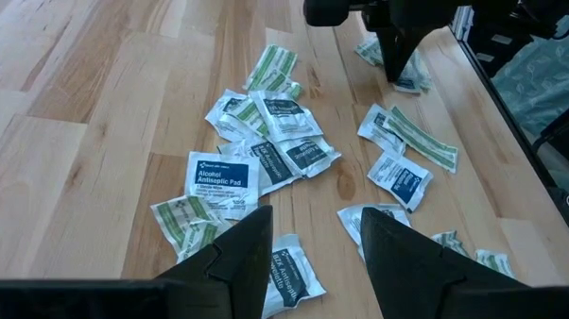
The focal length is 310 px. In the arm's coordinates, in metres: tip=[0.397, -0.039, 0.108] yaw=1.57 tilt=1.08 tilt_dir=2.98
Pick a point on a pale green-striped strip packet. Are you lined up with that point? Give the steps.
Pale green-striped strip packet: at (493, 260)
Going straight down, the gripper lands at: (262, 308)
Gap right in the image ≈ 0.196 m
Gap up in the image ≈ 0.053 m
Image right, in the arm's axes = (cos(yaw), sin(yaw)) = (cos(1.57), sin(1.57)) = (0.001, 1.000)
Image up, in the arm's axes = (-sin(yaw), cos(yaw)) = (-1.000, 0.001)
Move = gap right × image right + gap up × image up = 0.196 × (0.001, 1.000) + 0.053 × (-1.000, 0.001) = (-0.053, 0.196) m
New position = tip + move = (0.397, -0.039) + (-0.053, 0.196) = (0.344, 0.157) m
Distance to move = √((-0.053)² + 0.196²) = 0.203 m
Lined up (within 0.02 m)? 0.203 ≥ 0.02, so no
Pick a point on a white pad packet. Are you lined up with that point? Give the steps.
White pad packet: at (222, 176)
Going straight down, the gripper lands at: (262, 308)
Gap right in the image ≈ -0.037 m
Gap up in the image ≈ 0.086 m
Image right, in the arm's axes = (cos(yaw), sin(yaw)) = (cos(1.57), sin(1.57)) = (0.001, 1.000)
Image up, in the arm's axes = (-sin(yaw), cos(yaw)) = (-1.000, 0.001)
Move = gap right × image right + gap up × image up = -0.037 × (0.001, 1.000) + 0.086 × (-1.000, 0.001) = (-0.086, -0.037) m
New position = tip + move = (0.397, -0.039) + (-0.086, -0.037) = (0.311, -0.076) m
Distance to move = √((-0.086)² + (-0.037)²) = 0.094 m
Lined up (within 0.02 m)? 0.094 ≥ 0.02, so no
